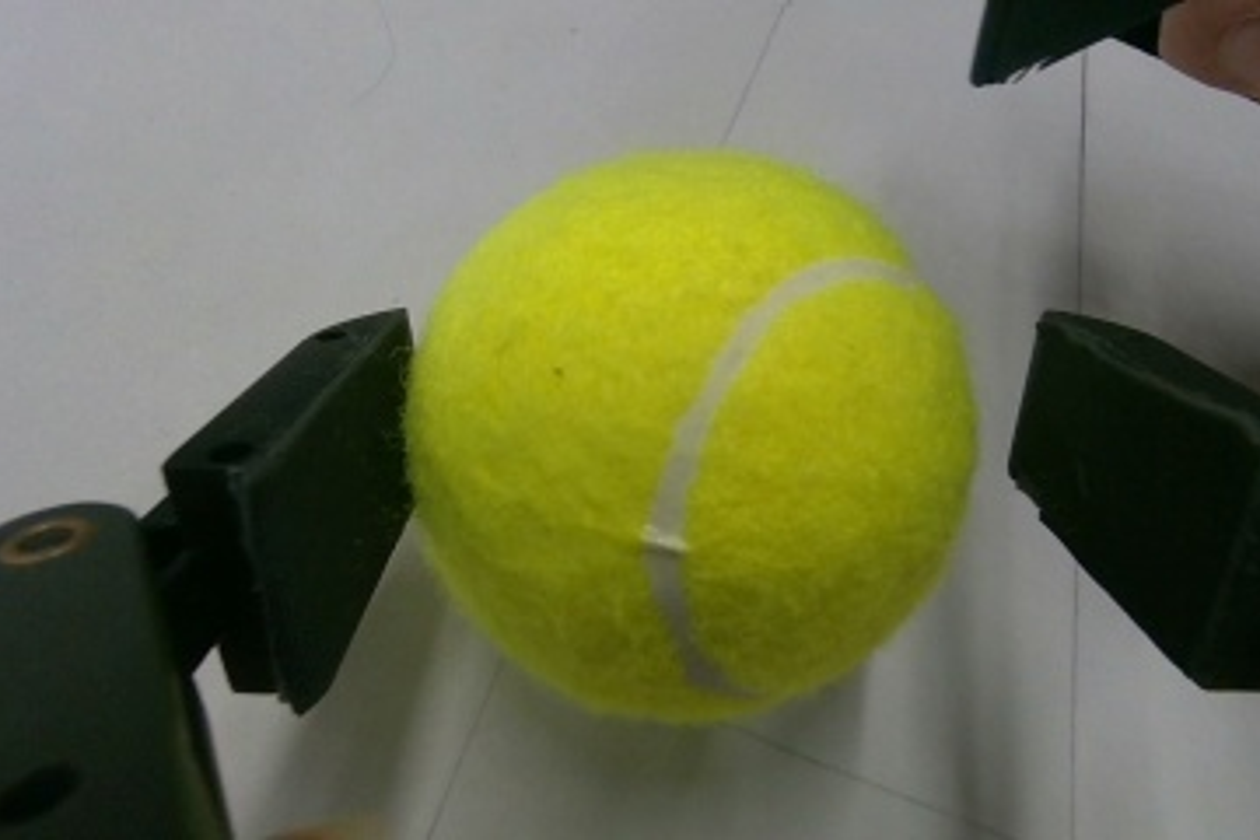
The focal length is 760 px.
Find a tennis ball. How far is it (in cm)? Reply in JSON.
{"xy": [691, 414], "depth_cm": 6.2}
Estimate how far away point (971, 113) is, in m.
0.210
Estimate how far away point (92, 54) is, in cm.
14.0
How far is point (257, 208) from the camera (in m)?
0.133
